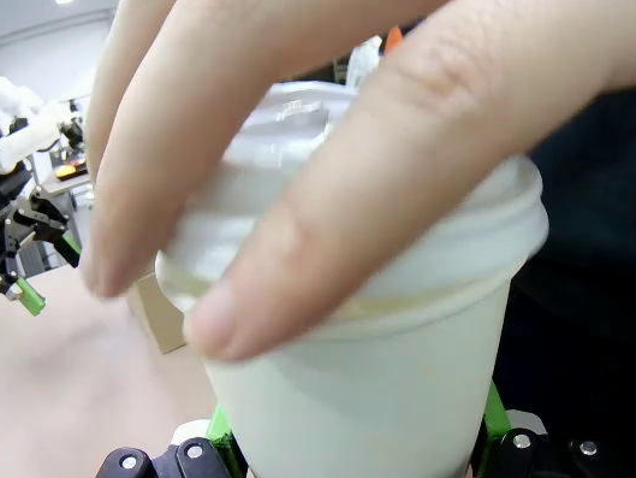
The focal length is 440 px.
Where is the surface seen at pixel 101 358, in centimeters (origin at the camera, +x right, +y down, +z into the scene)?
(-24.9, 13.2, 44.8)

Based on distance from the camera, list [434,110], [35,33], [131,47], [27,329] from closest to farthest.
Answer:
[434,110]
[131,47]
[27,329]
[35,33]

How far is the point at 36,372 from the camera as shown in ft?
1.399

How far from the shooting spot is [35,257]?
2274 millimetres

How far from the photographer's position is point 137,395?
0.379 meters

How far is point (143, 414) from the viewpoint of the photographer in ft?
1.154

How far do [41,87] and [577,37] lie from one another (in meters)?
6.491

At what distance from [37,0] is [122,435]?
573.3 centimetres

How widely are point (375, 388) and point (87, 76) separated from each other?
645.9cm

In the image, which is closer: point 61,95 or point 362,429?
point 362,429

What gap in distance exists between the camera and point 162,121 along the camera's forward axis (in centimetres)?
6.3

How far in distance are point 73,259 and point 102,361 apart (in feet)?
0.399

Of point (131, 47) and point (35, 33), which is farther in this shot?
point (35, 33)

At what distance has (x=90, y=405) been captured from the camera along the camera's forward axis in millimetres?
368

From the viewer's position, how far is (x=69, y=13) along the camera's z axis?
4.647m

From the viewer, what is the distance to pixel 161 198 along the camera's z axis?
0.069 m

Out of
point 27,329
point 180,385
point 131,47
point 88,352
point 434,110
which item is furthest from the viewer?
point 27,329

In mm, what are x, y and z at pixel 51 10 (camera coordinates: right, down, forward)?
(-3415, -2958, 4326)

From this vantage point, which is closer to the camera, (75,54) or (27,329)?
(27,329)

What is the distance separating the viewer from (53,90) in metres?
5.004

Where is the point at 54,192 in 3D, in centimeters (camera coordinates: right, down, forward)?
(-113.5, -21.8, 165.4)

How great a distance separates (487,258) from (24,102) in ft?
8.637
